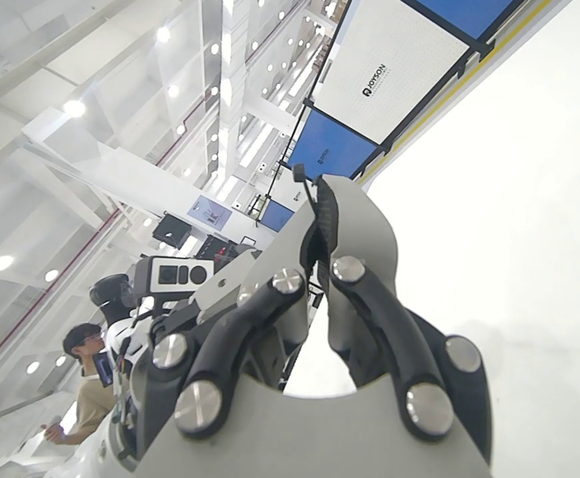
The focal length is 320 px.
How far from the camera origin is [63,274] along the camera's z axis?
723.3 cm

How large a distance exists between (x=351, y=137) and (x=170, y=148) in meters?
6.124

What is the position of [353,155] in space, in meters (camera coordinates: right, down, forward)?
(0.827, -1.037, 3.472)

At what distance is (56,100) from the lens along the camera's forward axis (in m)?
5.056

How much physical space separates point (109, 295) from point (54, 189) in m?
5.772

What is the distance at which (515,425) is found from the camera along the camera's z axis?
17.6cm

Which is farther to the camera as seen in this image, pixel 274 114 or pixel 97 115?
pixel 274 114

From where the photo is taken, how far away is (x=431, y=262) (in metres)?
0.337

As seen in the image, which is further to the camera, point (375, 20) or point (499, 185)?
point (375, 20)

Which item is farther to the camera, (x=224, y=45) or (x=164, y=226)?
(x=224, y=45)

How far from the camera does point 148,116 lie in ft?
23.875

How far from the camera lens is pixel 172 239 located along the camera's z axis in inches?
245.20

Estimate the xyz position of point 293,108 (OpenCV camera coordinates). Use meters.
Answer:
(0.201, -3.572, 7.758)

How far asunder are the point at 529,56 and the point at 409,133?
8.700 ft

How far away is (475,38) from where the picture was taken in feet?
6.137

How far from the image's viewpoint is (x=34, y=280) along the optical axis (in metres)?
7.243

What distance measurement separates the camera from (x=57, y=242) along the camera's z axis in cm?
720.7

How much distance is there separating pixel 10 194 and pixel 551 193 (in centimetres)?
754.0

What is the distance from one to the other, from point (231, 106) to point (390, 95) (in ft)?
20.127

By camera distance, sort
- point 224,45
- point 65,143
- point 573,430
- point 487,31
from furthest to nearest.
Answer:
point 224,45, point 65,143, point 487,31, point 573,430

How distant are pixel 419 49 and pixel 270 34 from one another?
705.4 centimetres

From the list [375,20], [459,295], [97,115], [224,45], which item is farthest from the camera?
[224,45]

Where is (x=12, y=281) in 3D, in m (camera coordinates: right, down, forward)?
(-5.467, 0.777, 6.813)
